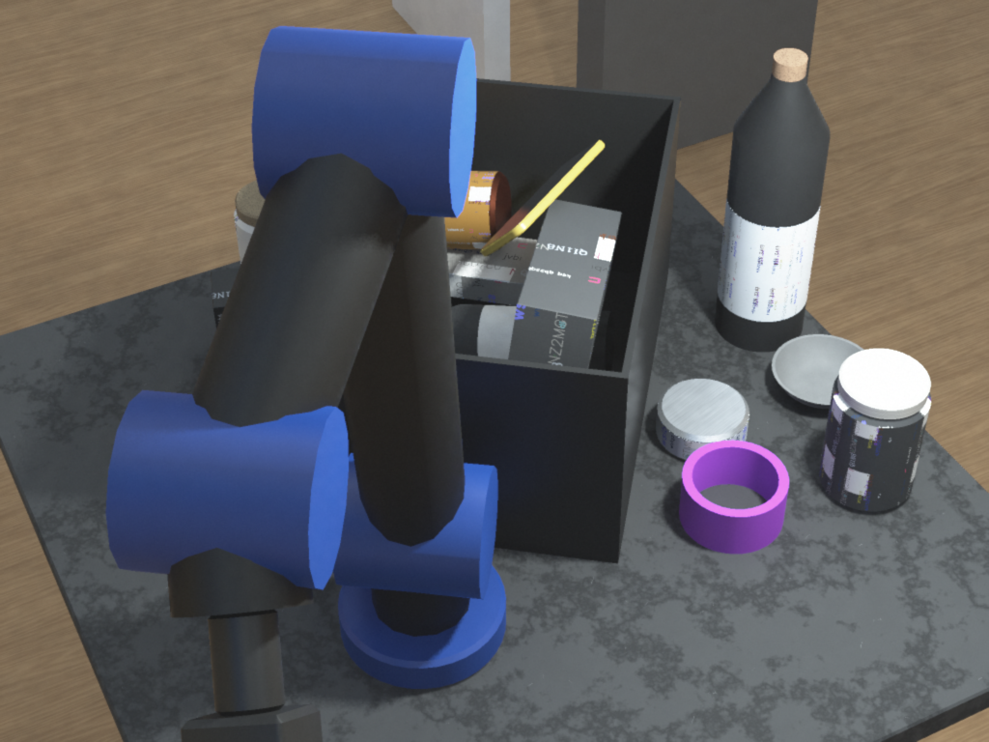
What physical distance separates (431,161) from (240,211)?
741mm

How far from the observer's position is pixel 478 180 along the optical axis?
161.3 centimetres

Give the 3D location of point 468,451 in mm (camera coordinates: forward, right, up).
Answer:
(1440, -21, -67)

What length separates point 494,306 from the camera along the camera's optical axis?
1.557 metres

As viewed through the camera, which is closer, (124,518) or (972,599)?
(124,518)

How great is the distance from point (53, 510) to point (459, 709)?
1.415 ft

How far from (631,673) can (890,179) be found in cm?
186.2

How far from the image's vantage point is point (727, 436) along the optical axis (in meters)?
1.568

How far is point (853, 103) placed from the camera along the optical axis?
325.2 centimetres

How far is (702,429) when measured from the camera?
61.87 inches

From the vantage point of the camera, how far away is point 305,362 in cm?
97.8

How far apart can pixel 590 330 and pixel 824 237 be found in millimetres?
1646

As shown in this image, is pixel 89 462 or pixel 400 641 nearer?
pixel 400 641

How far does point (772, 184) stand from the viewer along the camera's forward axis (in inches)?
61.53

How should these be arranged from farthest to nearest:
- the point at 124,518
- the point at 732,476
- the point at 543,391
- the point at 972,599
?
1. the point at 732,476
2. the point at 972,599
3. the point at 543,391
4. the point at 124,518

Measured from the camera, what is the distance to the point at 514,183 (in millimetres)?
1738

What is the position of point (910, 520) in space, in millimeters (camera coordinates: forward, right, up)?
(1534, 370, -133)

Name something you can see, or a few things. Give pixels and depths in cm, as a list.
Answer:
- jar (875,430): 146.7 cm
- phone (542,199): 154.0 cm
